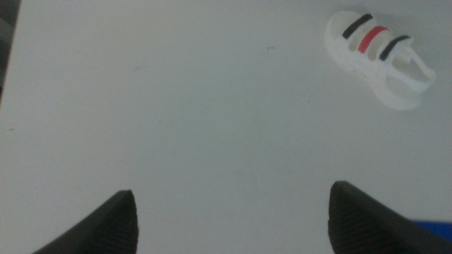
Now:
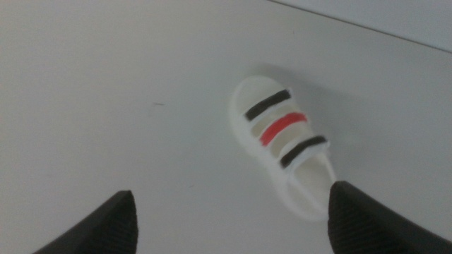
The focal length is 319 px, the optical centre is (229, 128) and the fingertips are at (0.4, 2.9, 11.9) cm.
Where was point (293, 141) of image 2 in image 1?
[384, 43]
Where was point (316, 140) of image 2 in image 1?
[402, 38]
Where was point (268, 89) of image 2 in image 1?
[353, 17]
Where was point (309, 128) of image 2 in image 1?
[393, 34]
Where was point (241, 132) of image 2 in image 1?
[339, 52]
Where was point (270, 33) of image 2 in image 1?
out of view
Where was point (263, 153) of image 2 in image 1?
[362, 60]
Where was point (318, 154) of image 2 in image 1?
[406, 47]
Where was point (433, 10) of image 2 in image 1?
out of view
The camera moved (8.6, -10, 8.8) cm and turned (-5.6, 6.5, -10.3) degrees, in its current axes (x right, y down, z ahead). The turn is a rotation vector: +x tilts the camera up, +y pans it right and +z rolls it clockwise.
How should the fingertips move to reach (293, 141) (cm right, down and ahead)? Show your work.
In image 1: (384, 43)
Lens distortion: small
With the camera's turn undone = (384, 43) rotated by (5.6, -6.5, 10.3) degrees = (360, 40)
Parallax in y = 40 − 141 = -101 px
Pixels from centre = 40 − 128 = -88 px
Depth = (focal length × move down − pixels from centre × move ahead) / parallax = (319 × (-10) − (-88) × 8.8) / (-101) = (-3190 − (-774.4)) / (-101) = -2415.6 / (-101) = 23.9 cm
Right of the camera = (x − centre x) × depth / focal length = (293 − 229) × 23.9 / 319 = 4.8 cm
Down from the camera = (y − centre y) × depth / focal length = (141 − 128) × 23.9 / 319 = 1.0 cm
Offset = (right, down, depth) − fingertips = (4.8, 1.0, 23.9) − (0.4, 2.9, 11.9) = (4.4, -1.9, 12.0) cm
Between the fingers? no
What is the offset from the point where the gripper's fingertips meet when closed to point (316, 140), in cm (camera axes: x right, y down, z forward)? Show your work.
In image 1: (402, 38)
Lens distortion: small
With the camera's turn undone = (402, 38) rotated by (5.6, -6.5, 10.3) degrees = (377, 38)
Parallax in y = 38 − 140 = -102 px
Pixels from centre = 38 − 128 = -90 px
Depth = (focal length × move down − pixels from centre × move ahead) / parallax = (319 × (-10) − (-90) × 8.8) / (-102) = (-3190 − (-792)) / (-102) = -2398 / (-102) = 23.5 cm
Right of the camera = (x − centre x) × depth / focal length = (316 − 229) × 23.5 / 319 = 6.4 cm
Down from the camera = (y − centre y) × depth / focal length = (140 − 128) × 23.5 / 319 = 0.9 cm
Offset = (right, down, depth) − fingertips = (6.4, 0.9, 23.5) − (0.4, 2.9, 11.9) = (6.0, -2.0, 11.6) cm
Between the fingers? no
